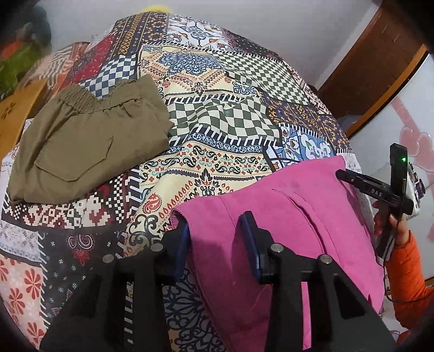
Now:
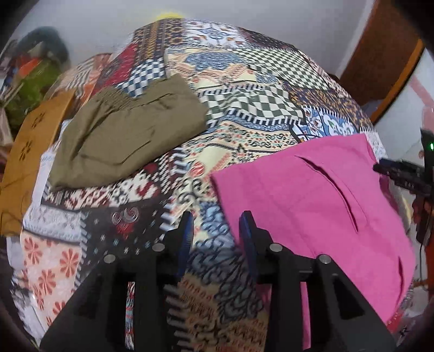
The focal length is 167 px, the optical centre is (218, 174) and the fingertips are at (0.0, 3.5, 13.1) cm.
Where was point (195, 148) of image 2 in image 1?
[153, 172]
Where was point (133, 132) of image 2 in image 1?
[90, 143]
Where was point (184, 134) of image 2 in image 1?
[142, 153]
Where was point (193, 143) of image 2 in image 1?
[152, 166]
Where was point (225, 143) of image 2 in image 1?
[187, 169]
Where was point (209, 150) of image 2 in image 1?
[169, 178]
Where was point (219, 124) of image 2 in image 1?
[183, 144]
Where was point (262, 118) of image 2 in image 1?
[234, 137]
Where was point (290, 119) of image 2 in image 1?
[265, 139]
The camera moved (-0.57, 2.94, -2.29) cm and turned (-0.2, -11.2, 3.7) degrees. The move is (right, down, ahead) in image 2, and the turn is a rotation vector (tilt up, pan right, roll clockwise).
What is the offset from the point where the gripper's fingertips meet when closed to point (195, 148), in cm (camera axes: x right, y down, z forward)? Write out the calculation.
Match in image 1: (153, 172)
Lens distortion: small
With the camera's turn undone = (153, 172) rotated by (0.2, 11.2, -3.7) degrees = (188, 174)
Shift in y = 174 - 148 = 26 px
Pixels from centre = 174 - 174 = 0 px
Depth = (focal length * move down - pixels from centre * move ahead) / shift = (167 * 2.94 - 0 * (-2.29)) / 26 = (490.98 - 0) / 26 = 490.98 / 26 = 18.9 cm
Right of the camera = (x - centre x) * depth / focal length = (195 - 218) * 18.9 / 167 = -2.6 cm
Down from the camera = (y - centre y) * depth / focal length = (148 - 174) * 18.9 / 167 = -2.9 cm
Offset = (right, down, depth) - fingertips = (-2.6, -2.9, 18.9) - (0.0, 3.5, 13.1) = (-2.6, -6.4, 5.8) cm
Would the fingertips close on that exact spot? no
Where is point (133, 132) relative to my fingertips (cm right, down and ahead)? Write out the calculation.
Match in image 1: (90, 143)
Lens distortion: too large to triangulate
Depth ≈ 20.4 cm
Right of the camera ≈ -11.7 cm
Down from the camera ≈ -5.8 cm
Offset = (right, down, depth) - fingertips = (-11.7, -5.8, 20.4) - (0.0, 3.5, 13.1) = (-11.7, -9.3, 7.3) cm
Would the fingertips close on that exact spot? no
